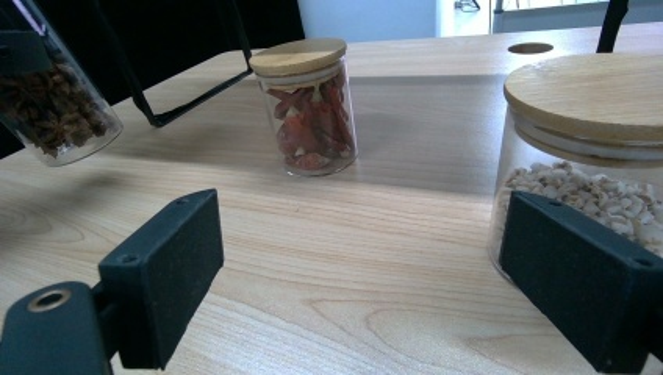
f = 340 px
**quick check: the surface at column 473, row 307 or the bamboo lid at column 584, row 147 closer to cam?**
The bamboo lid at column 584, row 147

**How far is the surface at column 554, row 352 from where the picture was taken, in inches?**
About 5.1 inches

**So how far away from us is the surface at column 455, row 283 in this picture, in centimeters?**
About 16.3 centimeters

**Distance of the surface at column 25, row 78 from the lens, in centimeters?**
About 23.4 centimeters

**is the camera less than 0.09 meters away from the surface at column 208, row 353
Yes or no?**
No

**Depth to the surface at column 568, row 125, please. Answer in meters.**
About 0.103 meters

